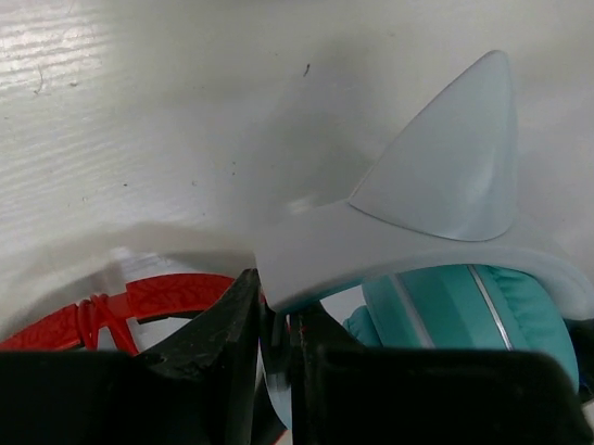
Range to the spot at pixel (203,86) in cm?
=> about 21.5 cm
Range to the spot at pixel (105,282) in cm?
=> about 23.7 cm
Range to the spot at pixel (380,291) in cm?
=> about 14.2 cm
Range to the spot at pixel (531,68) in cm?
=> about 27.7 cm
